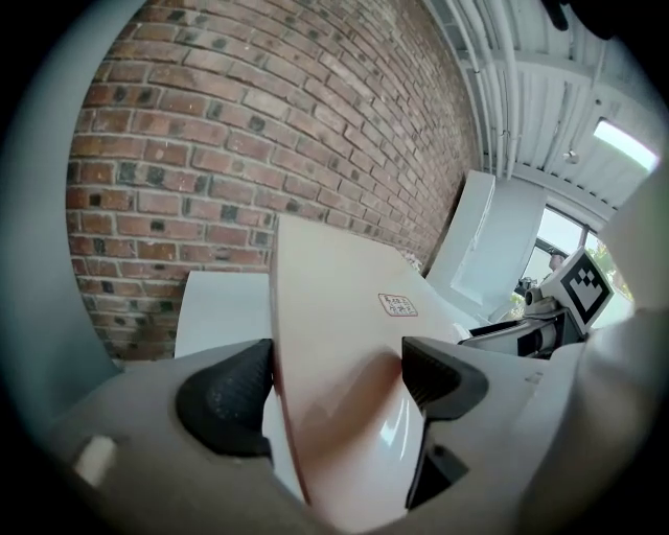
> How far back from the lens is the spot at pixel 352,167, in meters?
0.51m
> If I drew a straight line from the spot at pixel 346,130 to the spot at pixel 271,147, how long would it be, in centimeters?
26cm
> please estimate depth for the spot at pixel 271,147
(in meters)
0.34m
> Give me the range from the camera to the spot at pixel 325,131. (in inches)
15in
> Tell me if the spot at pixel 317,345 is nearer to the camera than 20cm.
yes
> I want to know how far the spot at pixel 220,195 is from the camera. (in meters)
0.32m
